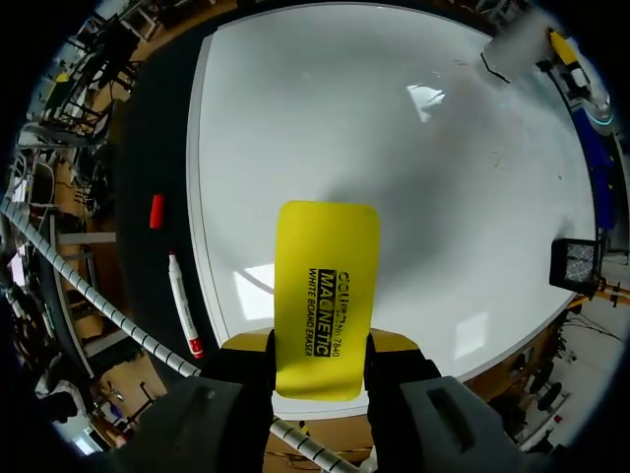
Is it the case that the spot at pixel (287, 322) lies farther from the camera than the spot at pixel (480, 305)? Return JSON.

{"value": false}

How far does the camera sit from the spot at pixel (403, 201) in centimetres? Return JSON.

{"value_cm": 17.2}

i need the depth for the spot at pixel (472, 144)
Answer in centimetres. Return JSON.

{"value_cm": 16.6}

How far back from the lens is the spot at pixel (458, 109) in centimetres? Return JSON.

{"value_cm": 16.4}

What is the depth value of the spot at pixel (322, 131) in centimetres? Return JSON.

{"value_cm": 17.2}

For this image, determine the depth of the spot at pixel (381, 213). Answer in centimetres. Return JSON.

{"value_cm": 17.4}

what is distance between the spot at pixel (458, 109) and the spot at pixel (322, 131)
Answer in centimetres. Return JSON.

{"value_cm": 16.6}

